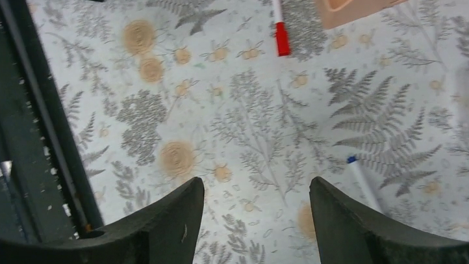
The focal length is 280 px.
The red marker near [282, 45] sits 19.8 cm from the gripper's fingertips.
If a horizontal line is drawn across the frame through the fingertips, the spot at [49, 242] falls below it.
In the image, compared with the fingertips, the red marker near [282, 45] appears higher.
